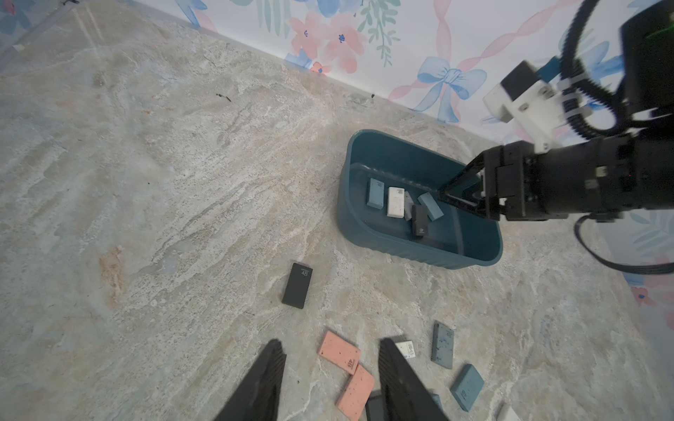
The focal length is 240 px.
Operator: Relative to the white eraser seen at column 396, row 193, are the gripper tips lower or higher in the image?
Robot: The gripper tips are lower in the image.
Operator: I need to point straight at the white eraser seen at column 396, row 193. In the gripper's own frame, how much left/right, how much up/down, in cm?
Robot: The alignment correction needed for the white eraser seen at column 396, row 193 in the gripper's frame is 10.1 centimeters right and 5.4 centimeters down.
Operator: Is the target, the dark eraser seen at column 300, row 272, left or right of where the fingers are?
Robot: Left for the dark eraser seen at column 300, row 272.
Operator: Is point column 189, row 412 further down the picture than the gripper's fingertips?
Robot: Yes.
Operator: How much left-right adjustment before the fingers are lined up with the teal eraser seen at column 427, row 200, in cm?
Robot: About 16.0 centimeters right, I think.
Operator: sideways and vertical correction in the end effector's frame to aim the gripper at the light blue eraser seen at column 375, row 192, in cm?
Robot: To line the gripper up with the light blue eraser seen at column 375, row 192 in its own frame, it should move 6.7 centimeters right and 5.0 centimeters down.
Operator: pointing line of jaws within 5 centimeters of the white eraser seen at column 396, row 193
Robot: no
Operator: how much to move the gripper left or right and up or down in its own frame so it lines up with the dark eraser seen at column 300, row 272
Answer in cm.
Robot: Aligning the claw with the dark eraser seen at column 300, row 272 in the tool frame takes 3.8 centimeters left and 9.7 centimeters down.
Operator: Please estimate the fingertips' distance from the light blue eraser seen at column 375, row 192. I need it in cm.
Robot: About 29.4 centimeters from the light blue eraser seen at column 375, row 192.
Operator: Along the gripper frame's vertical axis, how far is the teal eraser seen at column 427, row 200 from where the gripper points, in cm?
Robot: The up/down offset of the teal eraser seen at column 427, row 200 from the tool axis, in gripper coordinates, is 7.4 centimeters down.
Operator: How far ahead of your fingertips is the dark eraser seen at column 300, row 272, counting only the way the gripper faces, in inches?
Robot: Something like 6.2 inches.
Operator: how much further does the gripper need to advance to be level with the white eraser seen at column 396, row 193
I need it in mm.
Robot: The white eraser seen at column 396, row 193 is 283 millimeters ahead.
